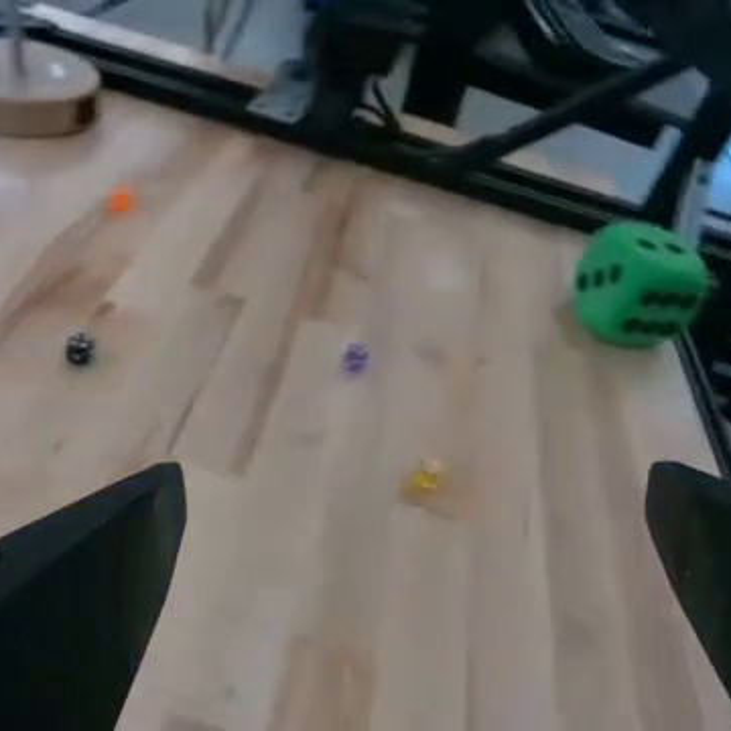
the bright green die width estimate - 10.5 cm.
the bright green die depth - 52.3 cm.
